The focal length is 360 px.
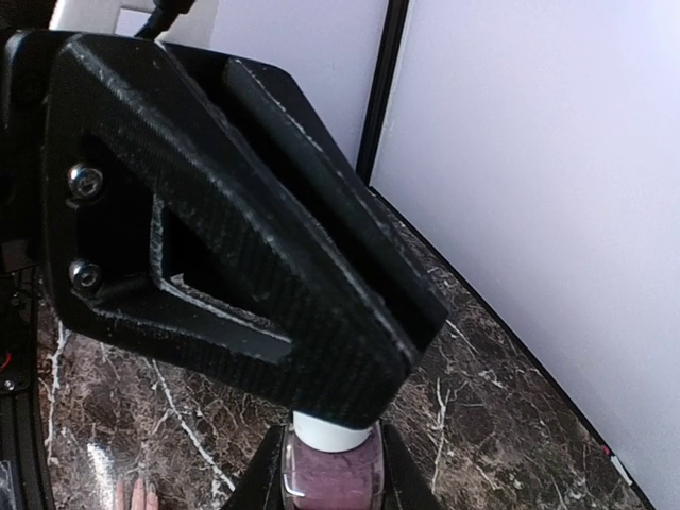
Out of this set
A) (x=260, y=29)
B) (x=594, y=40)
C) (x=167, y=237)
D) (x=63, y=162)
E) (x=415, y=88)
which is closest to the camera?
(x=63, y=162)

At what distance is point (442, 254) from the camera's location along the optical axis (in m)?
0.707

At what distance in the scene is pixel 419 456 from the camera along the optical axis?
398 millimetres

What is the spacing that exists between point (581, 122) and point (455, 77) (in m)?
0.247

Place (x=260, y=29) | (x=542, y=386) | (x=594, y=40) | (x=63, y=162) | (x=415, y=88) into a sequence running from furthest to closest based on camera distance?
(x=415, y=88), (x=260, y=29), (x=542, y=386), (x=594, y=40), (x=63, y=162)

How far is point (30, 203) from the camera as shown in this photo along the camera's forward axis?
0.216 feet

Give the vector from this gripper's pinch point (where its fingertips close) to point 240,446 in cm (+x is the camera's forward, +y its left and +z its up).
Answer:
(28.7, 10.5, -17.2)

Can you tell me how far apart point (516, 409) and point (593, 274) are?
0.227 meters

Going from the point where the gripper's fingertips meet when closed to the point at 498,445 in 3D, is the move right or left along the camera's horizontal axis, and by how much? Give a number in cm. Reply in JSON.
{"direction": "right", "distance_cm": 23.0}

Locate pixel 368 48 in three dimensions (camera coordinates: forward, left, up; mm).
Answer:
(661, -79, 424)

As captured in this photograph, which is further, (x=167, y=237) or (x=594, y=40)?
(x=594, y=40)

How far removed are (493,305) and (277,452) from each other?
628mm

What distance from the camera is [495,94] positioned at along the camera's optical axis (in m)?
0.505

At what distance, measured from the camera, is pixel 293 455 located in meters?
0.071

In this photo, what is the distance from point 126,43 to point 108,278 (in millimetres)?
50

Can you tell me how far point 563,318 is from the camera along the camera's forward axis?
49.1cm

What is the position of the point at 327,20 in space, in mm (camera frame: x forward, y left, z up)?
(580, 4, 436)

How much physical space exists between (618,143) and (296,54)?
0.550 m

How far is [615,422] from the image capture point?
41.5 centimetres

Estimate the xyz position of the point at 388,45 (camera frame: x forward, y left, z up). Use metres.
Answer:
(0.653, -0.120, 0.430)

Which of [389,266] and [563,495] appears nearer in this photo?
[389,266]

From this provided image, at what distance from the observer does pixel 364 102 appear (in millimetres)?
750

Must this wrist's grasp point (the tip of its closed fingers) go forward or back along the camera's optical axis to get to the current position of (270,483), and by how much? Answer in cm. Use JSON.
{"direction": "back", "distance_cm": 3.0}

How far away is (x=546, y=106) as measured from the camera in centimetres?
43.6

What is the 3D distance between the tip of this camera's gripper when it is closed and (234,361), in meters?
0.052

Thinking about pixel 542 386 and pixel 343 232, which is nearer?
pixel 343 232

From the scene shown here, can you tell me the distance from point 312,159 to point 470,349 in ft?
1.770
